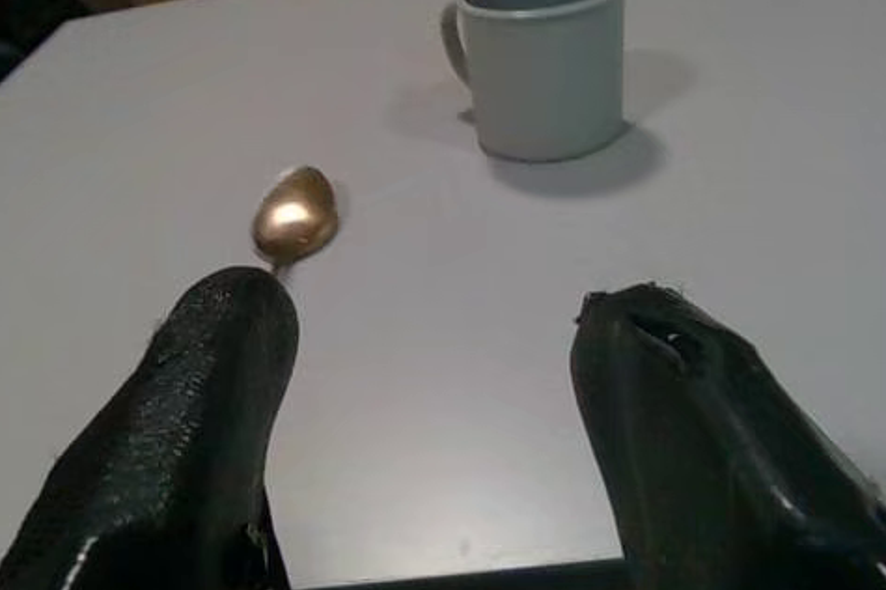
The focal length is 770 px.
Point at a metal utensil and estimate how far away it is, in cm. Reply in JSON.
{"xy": [295, 223], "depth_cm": 32.6}
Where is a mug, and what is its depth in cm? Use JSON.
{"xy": [539, 51], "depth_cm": 33.1}
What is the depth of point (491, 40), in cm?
33.7
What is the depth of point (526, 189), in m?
0.338
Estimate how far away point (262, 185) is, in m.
0.377
